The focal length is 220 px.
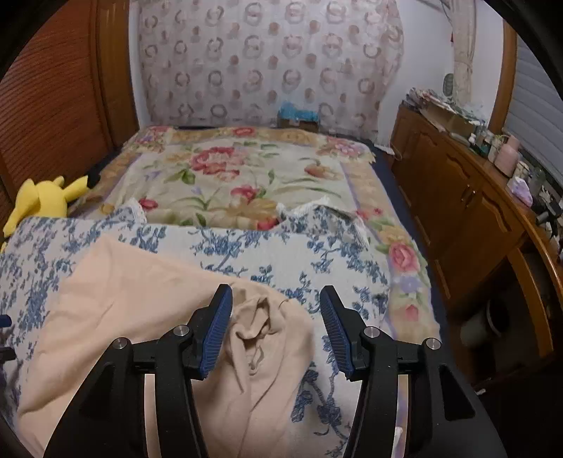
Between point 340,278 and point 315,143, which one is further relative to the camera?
point 315,143

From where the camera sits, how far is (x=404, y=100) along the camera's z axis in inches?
52.97

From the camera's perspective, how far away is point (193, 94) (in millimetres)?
1530

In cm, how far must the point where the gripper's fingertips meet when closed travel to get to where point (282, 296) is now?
2.5

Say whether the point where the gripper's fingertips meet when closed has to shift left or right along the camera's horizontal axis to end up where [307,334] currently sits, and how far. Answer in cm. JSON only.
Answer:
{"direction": "right", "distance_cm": 2.1}

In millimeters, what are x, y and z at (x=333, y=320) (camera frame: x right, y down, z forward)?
(25, 38, 88)

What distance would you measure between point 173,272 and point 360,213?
0.643m

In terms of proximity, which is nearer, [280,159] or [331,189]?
[331,189]

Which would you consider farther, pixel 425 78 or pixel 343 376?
pixel 425 78

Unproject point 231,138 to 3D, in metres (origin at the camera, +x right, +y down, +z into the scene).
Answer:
(-0.231, -0.501, 1.057)

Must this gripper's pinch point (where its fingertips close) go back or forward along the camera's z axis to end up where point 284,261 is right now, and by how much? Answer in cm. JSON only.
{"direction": "forward", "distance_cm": 8.1}

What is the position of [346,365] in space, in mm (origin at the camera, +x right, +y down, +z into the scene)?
(25, 46, 63)

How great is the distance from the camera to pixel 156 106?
1590 millimetres

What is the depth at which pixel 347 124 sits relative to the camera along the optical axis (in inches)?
62.65

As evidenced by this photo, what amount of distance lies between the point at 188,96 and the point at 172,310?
2009 millimetres

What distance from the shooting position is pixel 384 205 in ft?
2.411

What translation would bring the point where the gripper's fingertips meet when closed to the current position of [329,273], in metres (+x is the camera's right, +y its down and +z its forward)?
(0.051, 0.002, 0.073)

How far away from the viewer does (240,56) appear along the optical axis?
129.5 centimetres

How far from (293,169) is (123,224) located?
0.732 m

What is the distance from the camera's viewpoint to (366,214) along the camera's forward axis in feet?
2.251

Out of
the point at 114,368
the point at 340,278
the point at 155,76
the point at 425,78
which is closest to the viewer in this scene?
the point at 114,368

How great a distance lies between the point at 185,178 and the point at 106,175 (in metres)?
0.411

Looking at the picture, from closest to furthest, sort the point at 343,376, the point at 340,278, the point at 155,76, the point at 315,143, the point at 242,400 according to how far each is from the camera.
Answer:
the point at 242,400, the point at 343,376, the point at 340,278, the point at 315,143, the point at 155,76

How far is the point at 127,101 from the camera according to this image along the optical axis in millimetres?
1392

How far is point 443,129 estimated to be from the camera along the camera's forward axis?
92.5cm

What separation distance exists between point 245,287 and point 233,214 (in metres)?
0.495

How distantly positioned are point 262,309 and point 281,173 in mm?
756
